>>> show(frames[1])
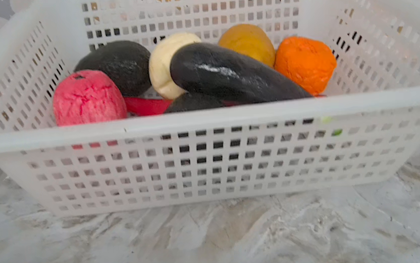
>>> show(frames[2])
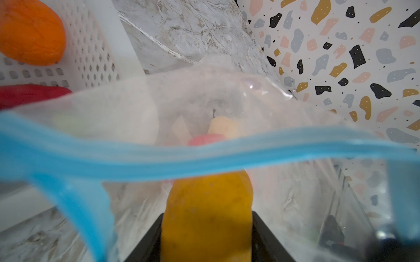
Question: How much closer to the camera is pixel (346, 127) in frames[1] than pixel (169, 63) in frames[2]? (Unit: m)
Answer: 0.065

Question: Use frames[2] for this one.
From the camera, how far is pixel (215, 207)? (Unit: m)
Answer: 0.071

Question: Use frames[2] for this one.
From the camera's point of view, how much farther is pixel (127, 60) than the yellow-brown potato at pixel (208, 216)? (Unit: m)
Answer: 0.056

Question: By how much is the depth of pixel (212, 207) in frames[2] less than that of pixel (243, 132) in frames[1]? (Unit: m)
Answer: 0.133

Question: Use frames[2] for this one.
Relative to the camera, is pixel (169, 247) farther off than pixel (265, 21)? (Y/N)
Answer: N

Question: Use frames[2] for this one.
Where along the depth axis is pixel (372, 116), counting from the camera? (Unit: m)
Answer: 0.437

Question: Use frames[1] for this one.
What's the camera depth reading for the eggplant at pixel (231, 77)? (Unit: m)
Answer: 0.288

